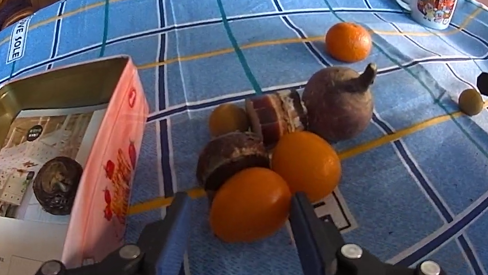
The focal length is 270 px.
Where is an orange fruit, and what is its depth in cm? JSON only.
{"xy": [251, 204], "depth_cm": 11.5}
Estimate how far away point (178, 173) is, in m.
0.16
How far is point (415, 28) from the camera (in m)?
0.33
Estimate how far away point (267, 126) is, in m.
0.15
